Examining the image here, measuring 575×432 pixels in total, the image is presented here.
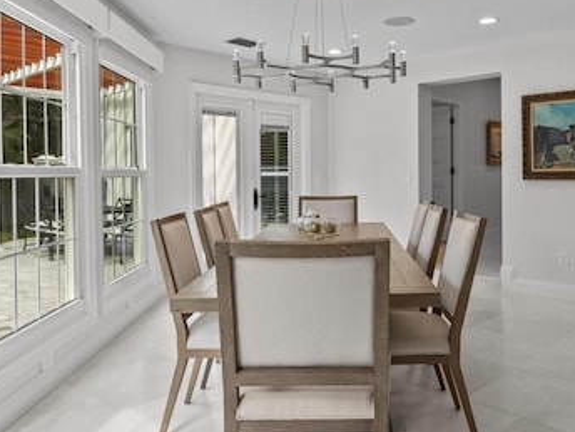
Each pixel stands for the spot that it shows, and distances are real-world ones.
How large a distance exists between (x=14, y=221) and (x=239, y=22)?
236cm

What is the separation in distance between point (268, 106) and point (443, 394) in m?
3.98

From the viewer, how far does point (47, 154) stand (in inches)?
131

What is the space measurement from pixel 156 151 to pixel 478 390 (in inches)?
132

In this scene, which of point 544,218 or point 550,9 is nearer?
point 550,9

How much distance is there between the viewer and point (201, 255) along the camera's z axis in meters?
5.70

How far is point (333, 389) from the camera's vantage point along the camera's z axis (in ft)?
6.03

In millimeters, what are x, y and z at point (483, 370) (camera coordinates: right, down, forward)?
(1139, 886, 3132)

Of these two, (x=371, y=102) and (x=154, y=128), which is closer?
(x=154, y=128)

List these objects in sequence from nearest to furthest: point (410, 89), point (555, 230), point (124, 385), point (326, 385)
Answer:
point (326, 385) < point (124, 385) < point (555, 230) < point (410, 89)

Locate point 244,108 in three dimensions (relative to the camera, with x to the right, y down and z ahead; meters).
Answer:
(-0.44, -1.16, 5.85)

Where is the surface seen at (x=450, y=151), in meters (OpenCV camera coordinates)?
(2.40, -0.95, 7.80)

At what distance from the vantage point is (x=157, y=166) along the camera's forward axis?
4993mm

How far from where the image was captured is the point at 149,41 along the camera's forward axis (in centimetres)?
450

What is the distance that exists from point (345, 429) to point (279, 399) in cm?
22

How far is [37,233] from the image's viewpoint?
3.21 m

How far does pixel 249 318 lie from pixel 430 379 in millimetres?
1723

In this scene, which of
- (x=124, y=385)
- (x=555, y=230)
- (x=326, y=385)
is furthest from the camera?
(x=555, y=230)

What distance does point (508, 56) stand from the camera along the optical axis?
4.95 metres

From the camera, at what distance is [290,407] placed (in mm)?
1763

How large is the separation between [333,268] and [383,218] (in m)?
4.70

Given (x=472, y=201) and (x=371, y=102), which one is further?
(x=472, y=201)

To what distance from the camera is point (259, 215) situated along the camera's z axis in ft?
19.9
